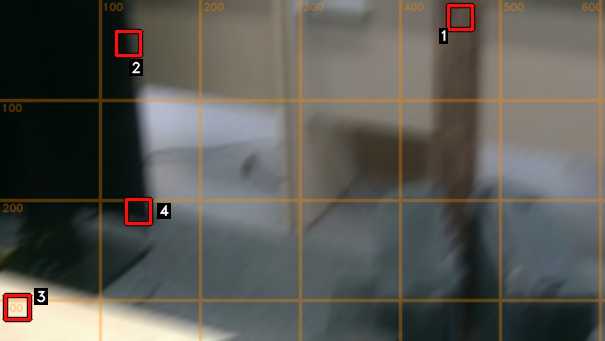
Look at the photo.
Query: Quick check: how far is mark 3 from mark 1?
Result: Roughly 0.51 meters.
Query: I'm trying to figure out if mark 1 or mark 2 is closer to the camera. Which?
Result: Mark 1.
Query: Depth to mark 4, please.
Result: Roughly 1.59 meters.
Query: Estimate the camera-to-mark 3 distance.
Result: Roughly 0.53 meters.
